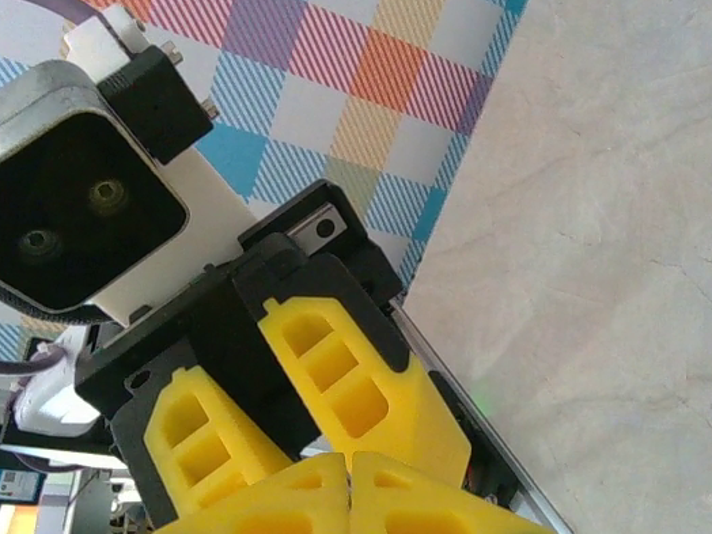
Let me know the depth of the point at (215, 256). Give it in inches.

about 6.3 in

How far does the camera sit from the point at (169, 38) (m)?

about 0.638 m

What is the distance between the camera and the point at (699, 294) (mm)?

about 399 mm

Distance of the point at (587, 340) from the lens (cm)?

about 48.1 cm

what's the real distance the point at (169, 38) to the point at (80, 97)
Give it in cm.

about 61.5 cm

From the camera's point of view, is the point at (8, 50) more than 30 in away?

no

